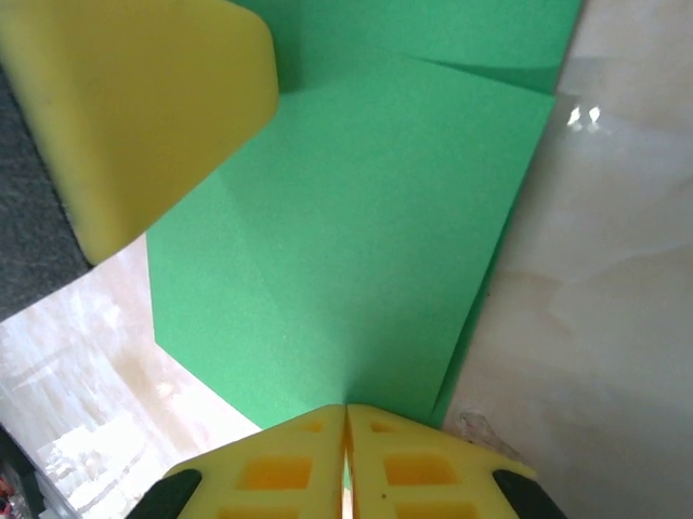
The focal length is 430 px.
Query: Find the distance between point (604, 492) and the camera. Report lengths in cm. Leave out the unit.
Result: 6.4
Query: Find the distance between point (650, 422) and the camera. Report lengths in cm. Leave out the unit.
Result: 5.7
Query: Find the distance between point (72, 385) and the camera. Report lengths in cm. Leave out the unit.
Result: 20.0
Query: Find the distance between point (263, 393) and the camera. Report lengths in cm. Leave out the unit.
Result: 10.8
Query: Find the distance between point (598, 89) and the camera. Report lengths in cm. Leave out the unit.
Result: 5.0
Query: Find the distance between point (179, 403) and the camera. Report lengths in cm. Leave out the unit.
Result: 13.9
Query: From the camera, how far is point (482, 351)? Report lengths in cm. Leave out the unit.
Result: 6.9
